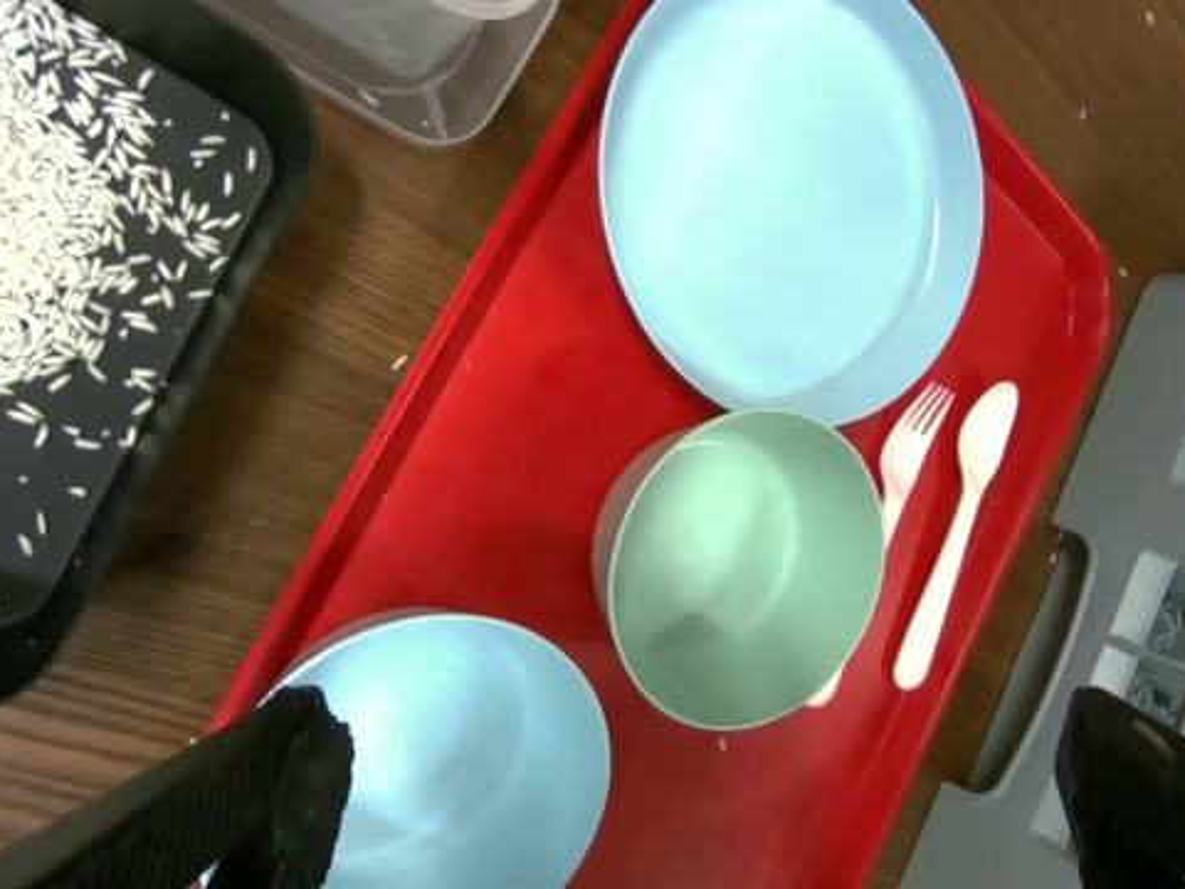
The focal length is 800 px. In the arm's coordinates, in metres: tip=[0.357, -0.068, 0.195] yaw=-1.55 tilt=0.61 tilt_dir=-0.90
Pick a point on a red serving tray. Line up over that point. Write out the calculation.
Red serving tray: pixel (541, 393)
Where the gripper would land: (407, 487)
Error right in the picture ≈ 0.048 m
Error up in the picture ≈ 0.032 m
Picture right, in the arm's axes = (cos(yaw), sin(yaw)) = (cos(-1.55), sin(-1.55)) = (0.021, -1.000)
Picture up, in the arm's axes = (-sin(yaw), cos(yaw)) = (1.000, 0.021)
Move = error right · picture right + error up · picture up = 0.048 · (0.021, -1.000) + 0.032 · (1.000, 0.021) = (0.033, -0.047) m
New position = tip + move = (0.357, -0.068) + (0.033, -0.047) = (0.390, -0.115) m
Length of the move = √(0.033² + (-0.047)²) = 0.057 m
Already lined up (within 0.02 m)? 0.057 ≥ 0.02, so no
